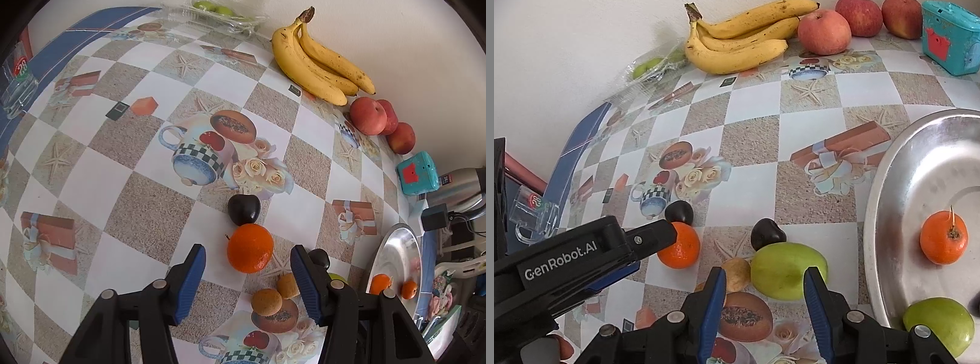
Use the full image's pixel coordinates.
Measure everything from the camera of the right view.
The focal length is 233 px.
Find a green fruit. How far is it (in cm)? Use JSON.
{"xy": [787, 270], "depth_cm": 13.7}
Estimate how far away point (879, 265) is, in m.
0.12
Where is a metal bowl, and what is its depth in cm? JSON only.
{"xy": [885, 188], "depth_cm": 14.0}
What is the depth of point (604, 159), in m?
0.34
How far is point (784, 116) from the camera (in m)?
0.23
